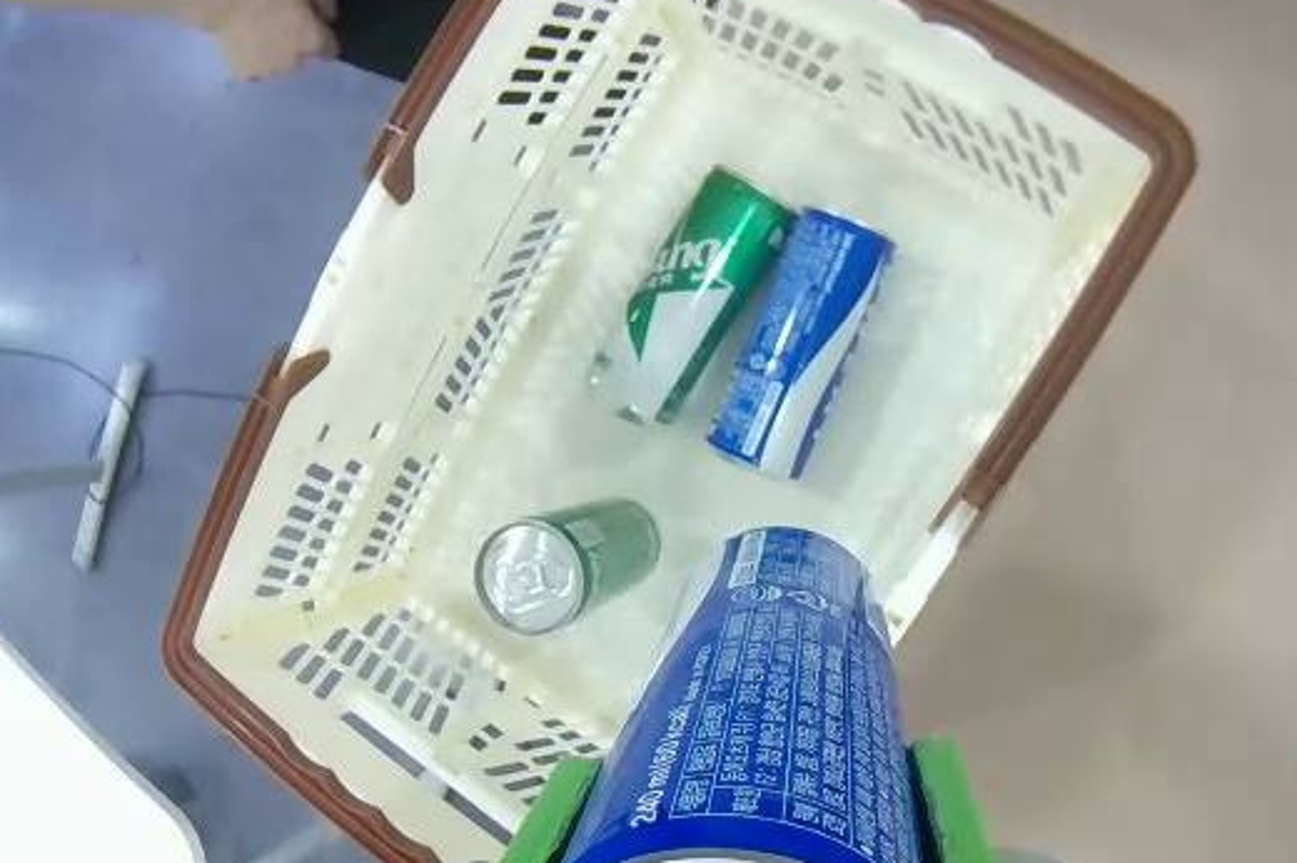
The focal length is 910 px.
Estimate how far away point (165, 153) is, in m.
1.566
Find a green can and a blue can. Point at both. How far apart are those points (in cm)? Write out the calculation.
Green can: at (694, 293), depth: about 43.0 cm
Blue can: at (804, 337), depth: about 41.9 cm
Offset in the image plane: about 5.7 cm
Depth offset = 43.0 - 41.9 = 1.1 cm
Total distance = sqrt(offset in the image plane^2 + depth offset^2) = sqrt(5.7^2 + 1.1^2) = 5.8 cm
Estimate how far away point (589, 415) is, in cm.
50.3
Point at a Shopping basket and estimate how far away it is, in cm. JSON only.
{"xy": [1066, 160], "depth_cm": 30.5}
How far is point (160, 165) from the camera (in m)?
1.573
